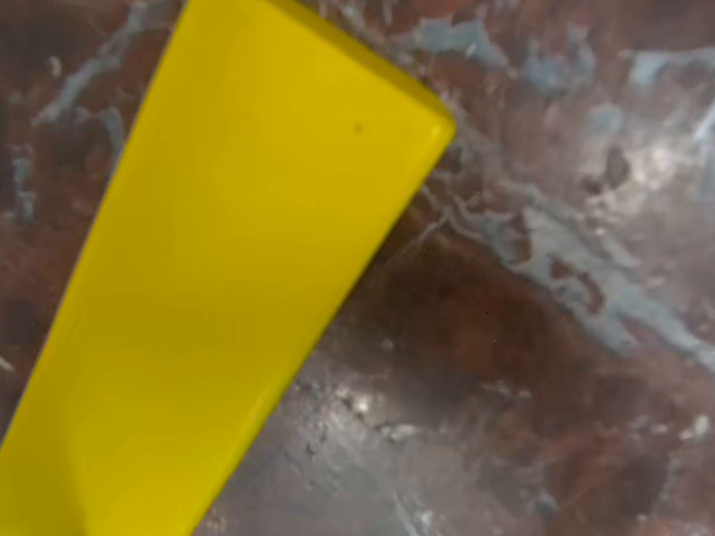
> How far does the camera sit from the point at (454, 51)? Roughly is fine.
about 3 inches
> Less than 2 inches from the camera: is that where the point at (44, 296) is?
no
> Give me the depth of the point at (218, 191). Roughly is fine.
about 3 inches
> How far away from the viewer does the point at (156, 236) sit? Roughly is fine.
about 3 inches
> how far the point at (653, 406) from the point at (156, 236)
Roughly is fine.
about 3 inches
